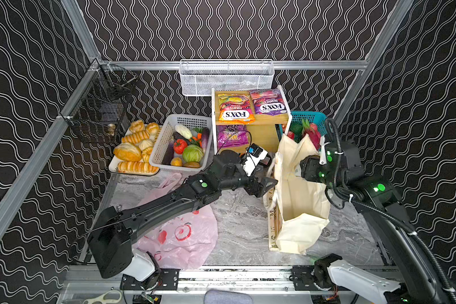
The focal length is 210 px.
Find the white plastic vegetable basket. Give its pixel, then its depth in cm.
(182, 142), 107.1 cm
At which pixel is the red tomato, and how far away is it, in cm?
(179, 145), 106.3 cm
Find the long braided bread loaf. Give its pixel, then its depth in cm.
(124, 166), 103.3 cm
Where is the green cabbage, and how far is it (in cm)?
(193, 153), 100.6 cm
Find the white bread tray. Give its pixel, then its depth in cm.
(114, 166), 105.2 cm
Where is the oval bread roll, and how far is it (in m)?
(127, 152), 1.062 m
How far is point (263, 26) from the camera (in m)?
0.859
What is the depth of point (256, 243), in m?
0.842
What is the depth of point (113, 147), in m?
1.081
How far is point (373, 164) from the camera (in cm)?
91.4
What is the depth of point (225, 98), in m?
0.825
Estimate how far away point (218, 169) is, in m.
0.556
